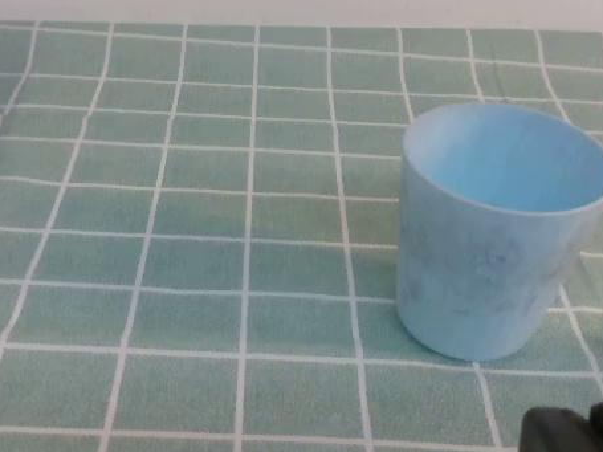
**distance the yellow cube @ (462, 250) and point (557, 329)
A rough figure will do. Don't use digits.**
yellow cube not found

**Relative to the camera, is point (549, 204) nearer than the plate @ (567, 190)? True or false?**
no plate visible

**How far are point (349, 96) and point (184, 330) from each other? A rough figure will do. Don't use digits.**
twenty-two centimetres

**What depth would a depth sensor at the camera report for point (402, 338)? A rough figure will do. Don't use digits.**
thirty-five centimetres

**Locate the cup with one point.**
(501, 247)

